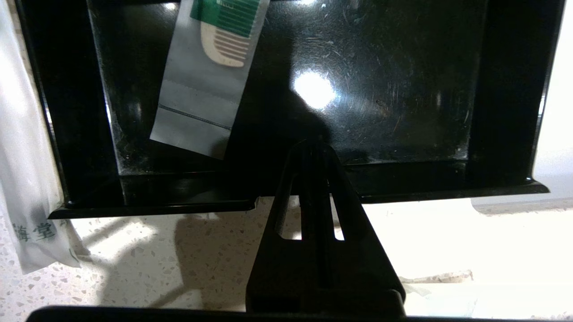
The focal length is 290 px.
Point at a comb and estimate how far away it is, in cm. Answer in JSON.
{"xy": [207, 75], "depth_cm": 15.6}
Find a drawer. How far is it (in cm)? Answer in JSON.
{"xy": [403, 112], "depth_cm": 16.7}
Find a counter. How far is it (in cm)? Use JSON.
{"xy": [134, 259], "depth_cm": 18.4}
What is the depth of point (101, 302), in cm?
18.9
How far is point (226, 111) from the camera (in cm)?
16.2
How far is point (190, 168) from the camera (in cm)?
16.9
